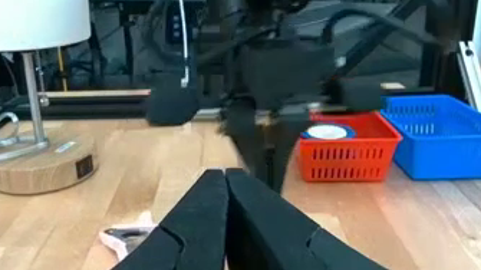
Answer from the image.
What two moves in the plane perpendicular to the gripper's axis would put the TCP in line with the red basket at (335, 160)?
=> right by 16.6 cm, down by 17.9 cm
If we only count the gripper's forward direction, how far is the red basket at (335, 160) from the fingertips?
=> about 37.7 cm
